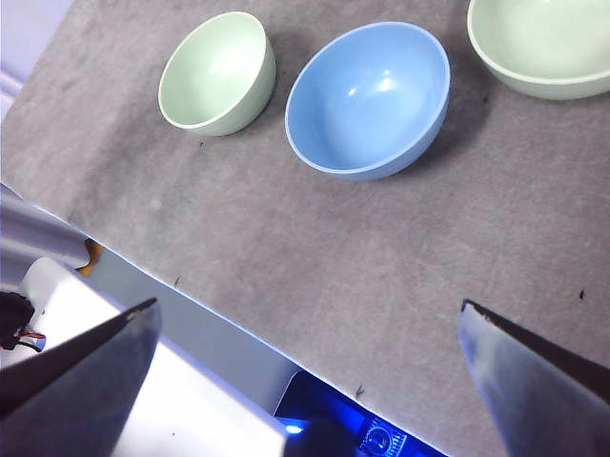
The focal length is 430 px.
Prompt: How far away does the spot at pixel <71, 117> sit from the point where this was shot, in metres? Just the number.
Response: 0.645

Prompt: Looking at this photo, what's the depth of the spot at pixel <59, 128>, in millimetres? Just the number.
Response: 649

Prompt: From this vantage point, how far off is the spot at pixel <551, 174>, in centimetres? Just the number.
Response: 30.7

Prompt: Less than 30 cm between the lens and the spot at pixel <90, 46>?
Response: no

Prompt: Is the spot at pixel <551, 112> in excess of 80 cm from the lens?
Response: no

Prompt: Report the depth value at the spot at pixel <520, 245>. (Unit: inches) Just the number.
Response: 11.8

